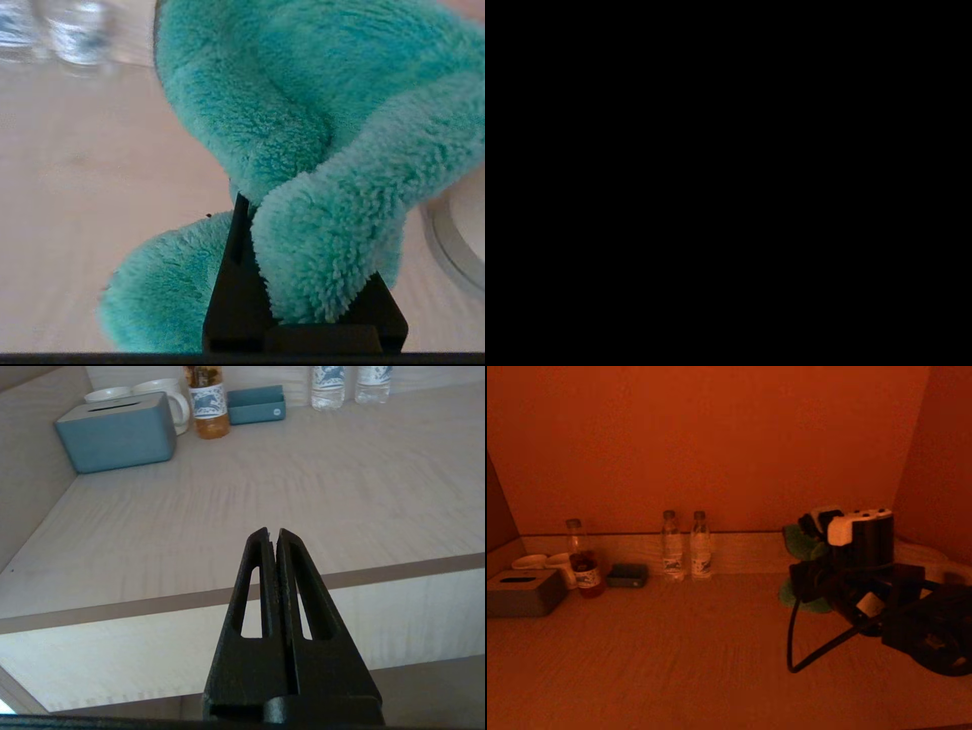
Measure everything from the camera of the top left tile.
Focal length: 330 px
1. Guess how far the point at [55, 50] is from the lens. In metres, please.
It's roughly 0.456 m from the lens.
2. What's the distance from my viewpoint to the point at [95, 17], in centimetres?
It's roughly 42.5 cm from the lens.
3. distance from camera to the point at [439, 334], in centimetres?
Close to 32.5 cm.
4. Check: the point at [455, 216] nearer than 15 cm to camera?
No
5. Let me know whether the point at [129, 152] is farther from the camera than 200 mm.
Yes
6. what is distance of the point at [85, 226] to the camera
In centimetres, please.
34.7 cm.
